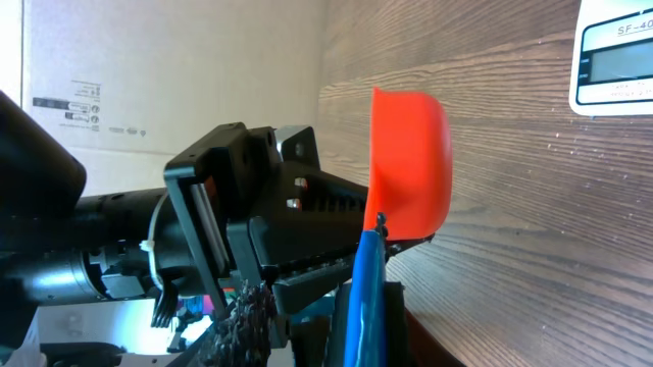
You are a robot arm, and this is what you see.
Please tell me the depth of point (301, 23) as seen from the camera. 86.0 centimeters
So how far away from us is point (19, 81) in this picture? 68.6 centimeters
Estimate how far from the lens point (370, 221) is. 11.2 centimeters
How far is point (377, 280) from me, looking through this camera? 8.3 centimeters
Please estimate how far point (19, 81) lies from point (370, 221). 89.6 centimeters
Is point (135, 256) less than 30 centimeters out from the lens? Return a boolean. true
